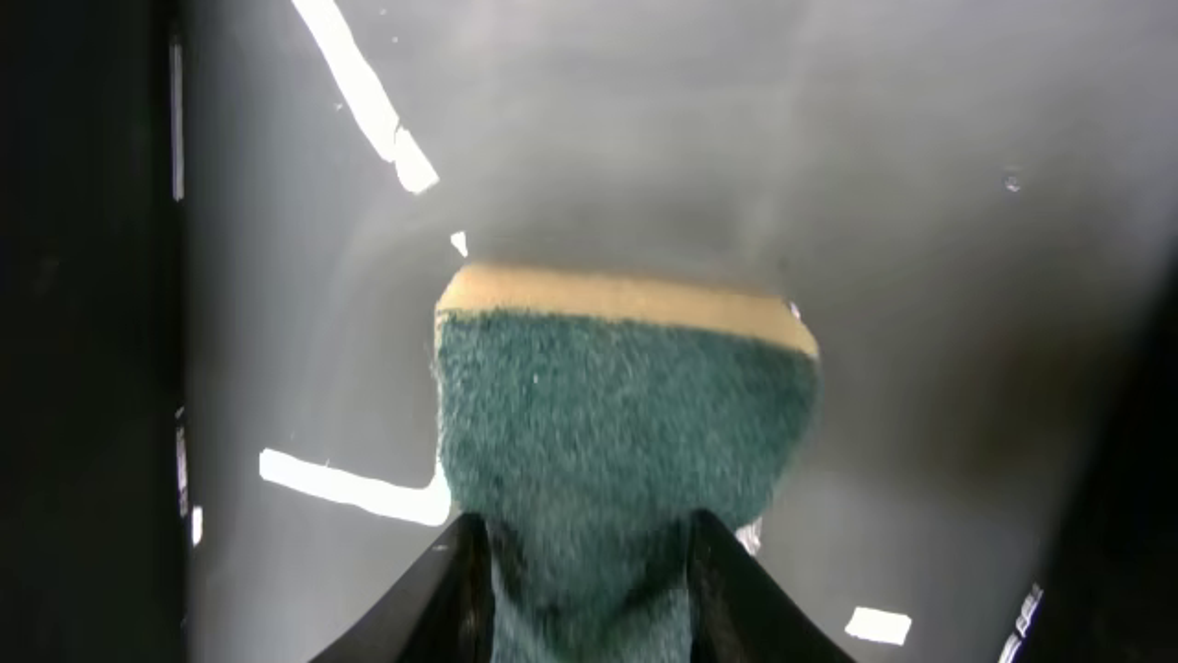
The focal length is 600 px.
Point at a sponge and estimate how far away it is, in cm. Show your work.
Location: (628, 385)
Opposite edges: (443, 461), (781, 472)
Size in the image = sqrt((781 - 443)^2 + (472 - 461)^2) = 338 px
True size: about 4.9 cm
Distance = focal length * true size / size in the image = 600 * 4.9 / 338 = 8.7 cm
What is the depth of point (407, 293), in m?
0.110
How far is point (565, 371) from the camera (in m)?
0.083
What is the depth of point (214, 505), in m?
0.121
